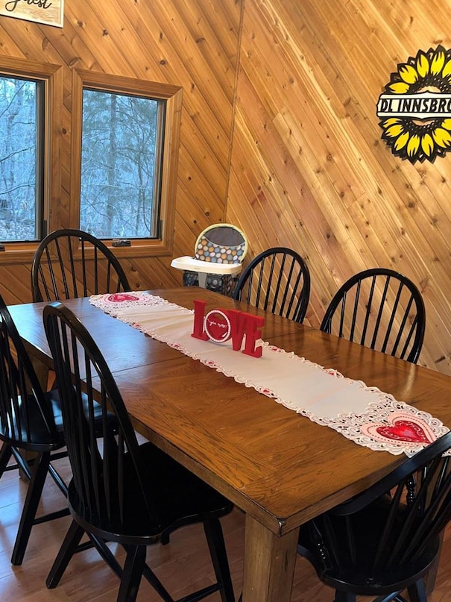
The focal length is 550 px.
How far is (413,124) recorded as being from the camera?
3.25 metres

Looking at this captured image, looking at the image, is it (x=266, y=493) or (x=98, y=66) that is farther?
(x=98, y=66)

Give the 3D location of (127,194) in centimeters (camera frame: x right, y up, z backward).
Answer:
(-71, 77, -399)

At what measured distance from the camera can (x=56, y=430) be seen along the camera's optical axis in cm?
192

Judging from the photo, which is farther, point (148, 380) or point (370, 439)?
point (148, 380)

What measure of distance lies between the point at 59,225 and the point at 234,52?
1925 millimetres

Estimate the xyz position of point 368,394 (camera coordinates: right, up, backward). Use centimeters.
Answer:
(46, -30, -177)

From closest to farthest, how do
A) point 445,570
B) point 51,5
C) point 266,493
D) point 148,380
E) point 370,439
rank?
point 266,493, point 370,439, point 148,380, point 445,570, point 51,5

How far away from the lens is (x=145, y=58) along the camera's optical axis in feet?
12.3

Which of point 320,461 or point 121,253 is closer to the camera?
point 320,461

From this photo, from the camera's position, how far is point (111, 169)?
3858 mm

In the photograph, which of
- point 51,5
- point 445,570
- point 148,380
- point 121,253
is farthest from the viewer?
point 121,253

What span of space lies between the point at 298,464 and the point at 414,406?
21.6 inches

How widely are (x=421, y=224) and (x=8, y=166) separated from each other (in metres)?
2.54

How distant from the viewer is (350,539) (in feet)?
4.75

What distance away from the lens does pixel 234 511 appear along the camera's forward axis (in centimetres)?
247

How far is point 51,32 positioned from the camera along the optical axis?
3.31 meters

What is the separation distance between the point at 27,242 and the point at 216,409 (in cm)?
241

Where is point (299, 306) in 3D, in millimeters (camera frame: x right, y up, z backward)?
(374, -26, -2794)

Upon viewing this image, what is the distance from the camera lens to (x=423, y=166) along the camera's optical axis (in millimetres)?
3237

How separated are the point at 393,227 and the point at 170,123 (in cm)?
175

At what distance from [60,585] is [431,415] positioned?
1.38 m

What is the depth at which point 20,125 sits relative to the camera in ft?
11.2
